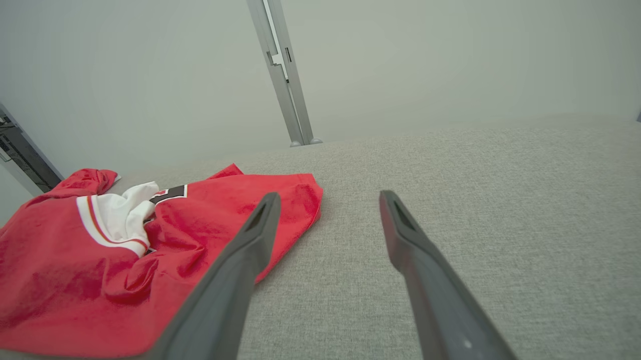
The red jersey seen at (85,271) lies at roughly eight inches from the camera.
